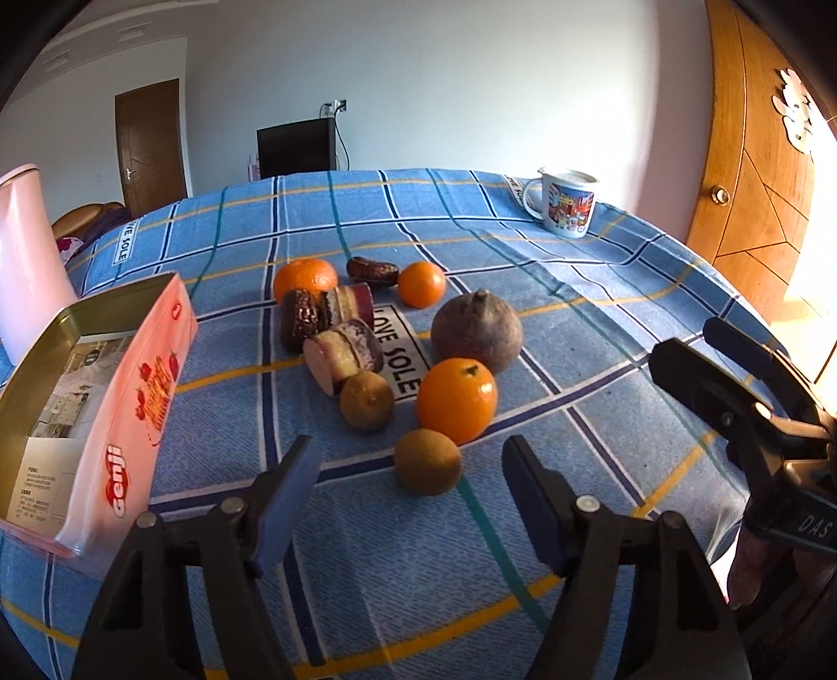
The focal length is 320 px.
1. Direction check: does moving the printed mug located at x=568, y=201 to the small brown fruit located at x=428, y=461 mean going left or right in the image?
Left
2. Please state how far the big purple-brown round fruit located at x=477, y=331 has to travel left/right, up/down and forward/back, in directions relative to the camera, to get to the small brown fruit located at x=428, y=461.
1.0 inches left, 2.0 inches down, 1.5 inches back
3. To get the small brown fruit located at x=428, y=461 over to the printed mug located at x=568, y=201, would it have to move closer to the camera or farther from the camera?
Farther
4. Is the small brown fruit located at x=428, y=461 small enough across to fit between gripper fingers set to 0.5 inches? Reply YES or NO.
NO
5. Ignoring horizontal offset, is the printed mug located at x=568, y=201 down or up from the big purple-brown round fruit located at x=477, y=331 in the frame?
Up
